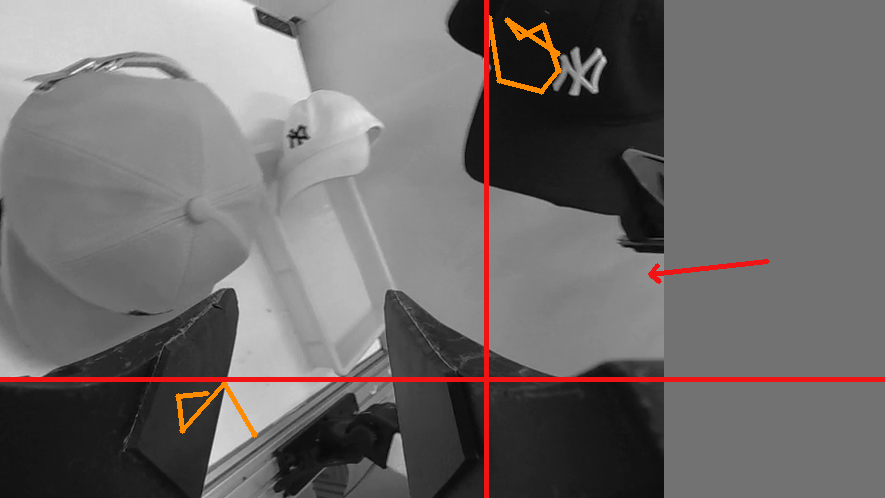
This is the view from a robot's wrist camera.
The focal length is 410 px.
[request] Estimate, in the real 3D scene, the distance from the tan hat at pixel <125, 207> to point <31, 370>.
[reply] 24.1 cm
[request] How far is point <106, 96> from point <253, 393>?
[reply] 42.5 cm
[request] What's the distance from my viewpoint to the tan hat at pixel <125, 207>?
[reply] 24.5 cm
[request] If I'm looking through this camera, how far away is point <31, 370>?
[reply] 37.4 cm
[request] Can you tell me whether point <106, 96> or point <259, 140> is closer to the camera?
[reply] point <106, 96>
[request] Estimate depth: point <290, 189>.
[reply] 56.6 cm
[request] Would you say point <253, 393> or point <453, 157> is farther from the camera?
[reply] point <453, 157>
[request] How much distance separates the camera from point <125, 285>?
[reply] 27.0 cm
